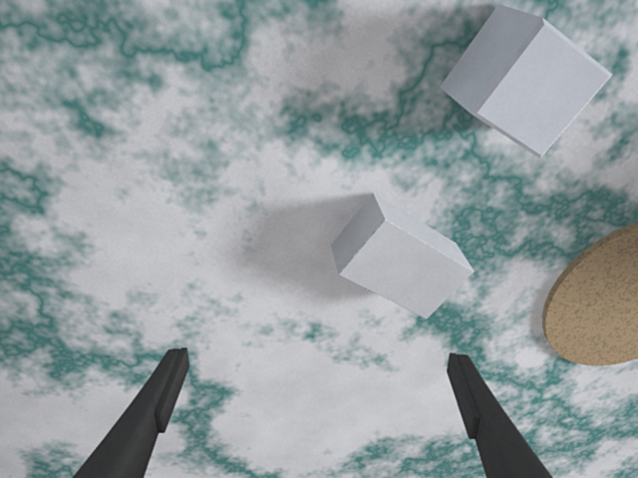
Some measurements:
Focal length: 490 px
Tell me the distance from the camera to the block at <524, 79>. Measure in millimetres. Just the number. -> 160
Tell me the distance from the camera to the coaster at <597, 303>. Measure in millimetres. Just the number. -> 265
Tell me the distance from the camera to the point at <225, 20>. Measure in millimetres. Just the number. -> 172
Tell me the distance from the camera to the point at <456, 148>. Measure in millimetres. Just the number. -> 210
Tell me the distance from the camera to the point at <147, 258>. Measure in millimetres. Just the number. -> 221
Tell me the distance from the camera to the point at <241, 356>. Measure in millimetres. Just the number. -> 261
